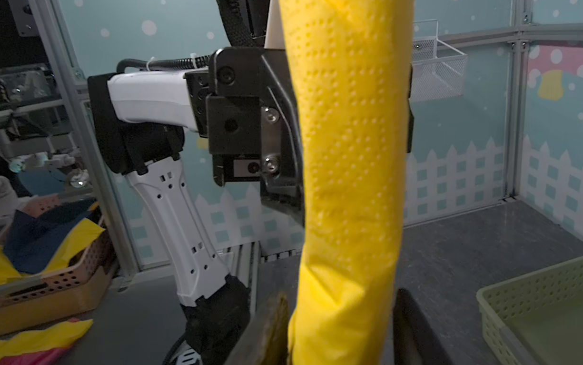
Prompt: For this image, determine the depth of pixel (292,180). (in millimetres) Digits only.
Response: 141

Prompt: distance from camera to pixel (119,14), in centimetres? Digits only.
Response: 66.0

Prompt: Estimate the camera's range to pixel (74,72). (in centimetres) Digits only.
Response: 68.4

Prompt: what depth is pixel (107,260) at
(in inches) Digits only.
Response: 32.9

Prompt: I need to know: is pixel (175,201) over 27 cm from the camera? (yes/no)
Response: Yes

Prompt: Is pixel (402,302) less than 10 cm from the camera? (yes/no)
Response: Yes

